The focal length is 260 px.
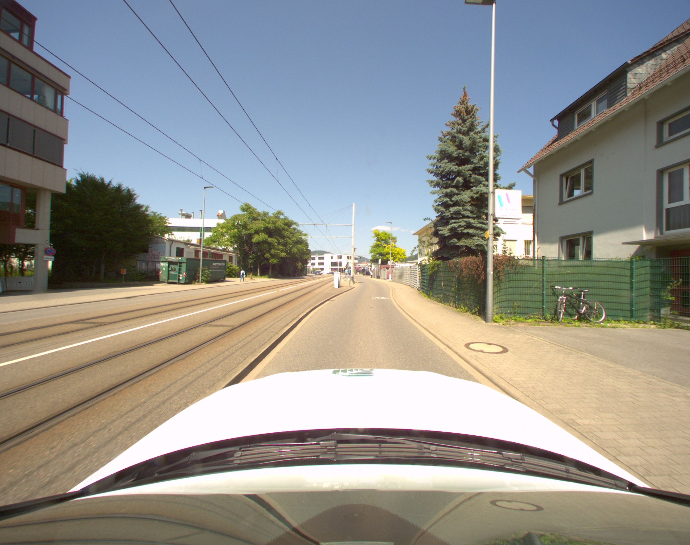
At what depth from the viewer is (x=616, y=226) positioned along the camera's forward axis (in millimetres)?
9884

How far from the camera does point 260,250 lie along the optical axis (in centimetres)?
4657

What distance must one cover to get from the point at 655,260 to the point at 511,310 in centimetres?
418

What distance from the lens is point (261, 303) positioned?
1066 centimetres

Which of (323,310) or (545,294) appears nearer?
(545,294)

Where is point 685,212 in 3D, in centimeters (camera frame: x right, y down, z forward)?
(1069, -183, 823)

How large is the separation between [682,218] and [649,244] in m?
1.02

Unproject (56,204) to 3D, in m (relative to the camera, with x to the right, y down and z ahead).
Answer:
(-23.73, -5.32, 20.87)

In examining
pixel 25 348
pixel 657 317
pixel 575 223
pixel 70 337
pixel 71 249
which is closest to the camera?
pixel 25 348

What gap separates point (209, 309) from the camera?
345 inches

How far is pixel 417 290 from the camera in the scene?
62.9 ft

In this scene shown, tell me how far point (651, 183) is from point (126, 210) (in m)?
33.3

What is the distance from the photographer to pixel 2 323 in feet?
22.1

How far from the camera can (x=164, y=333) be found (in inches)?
217

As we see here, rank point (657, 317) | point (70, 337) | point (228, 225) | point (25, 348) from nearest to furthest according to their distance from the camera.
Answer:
point (25, 348)
point (70, 337)
point (657, 317)
point (228, 225)

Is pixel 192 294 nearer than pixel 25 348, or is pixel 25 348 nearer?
pixel 25 348

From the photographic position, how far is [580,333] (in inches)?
237

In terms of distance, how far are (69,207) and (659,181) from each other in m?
34.5

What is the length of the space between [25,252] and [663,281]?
4288 cm

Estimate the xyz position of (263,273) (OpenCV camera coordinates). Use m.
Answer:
(-17.05, 0.59, 50.75)

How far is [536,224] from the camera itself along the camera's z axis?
13979 millimetres

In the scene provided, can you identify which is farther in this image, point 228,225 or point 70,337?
point 228,225

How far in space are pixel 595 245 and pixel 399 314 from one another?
29.4 feet
